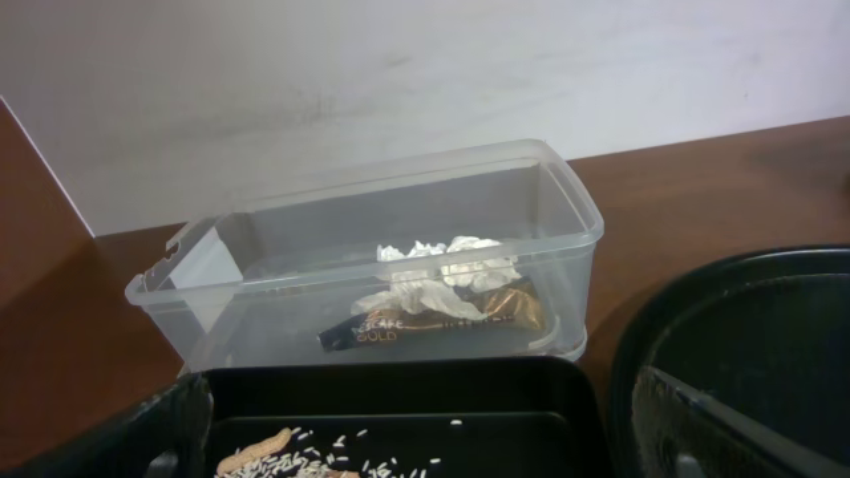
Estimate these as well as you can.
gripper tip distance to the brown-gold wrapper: 21.9 cm
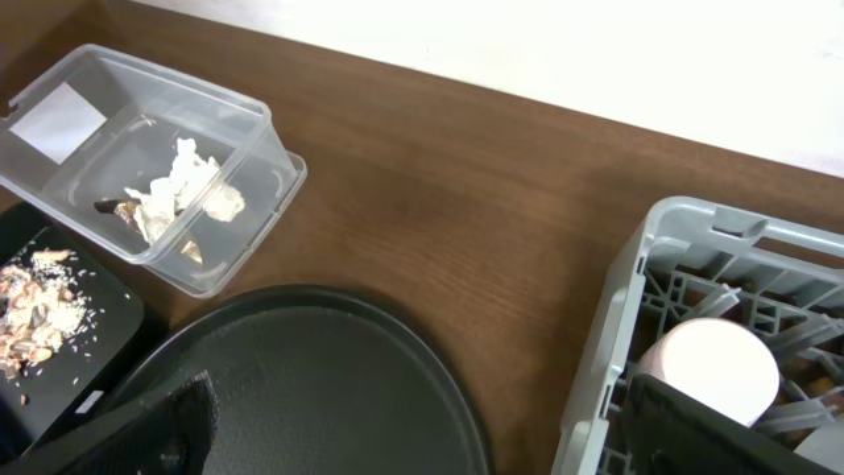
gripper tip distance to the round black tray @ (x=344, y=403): 29.8 cm
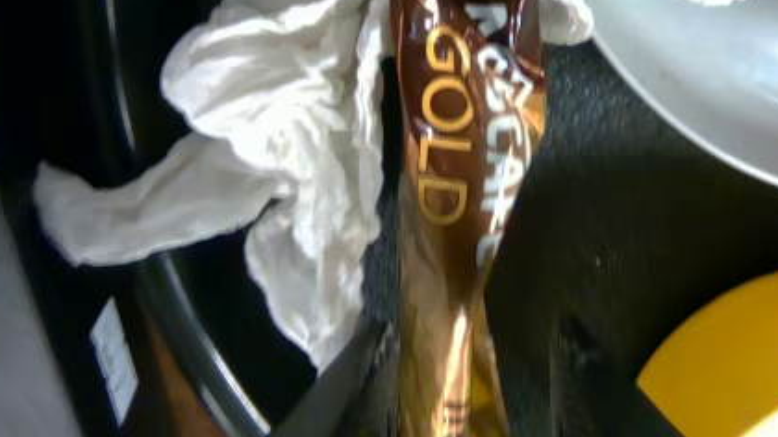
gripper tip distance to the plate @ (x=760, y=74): 8.7 cm
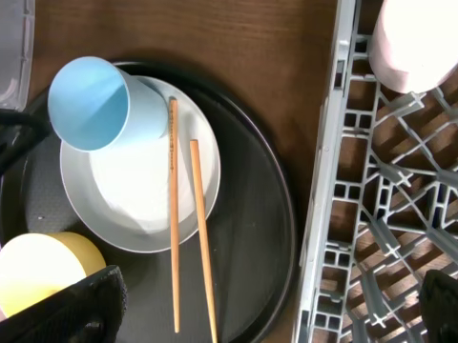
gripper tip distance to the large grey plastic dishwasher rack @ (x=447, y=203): 24.2 cm
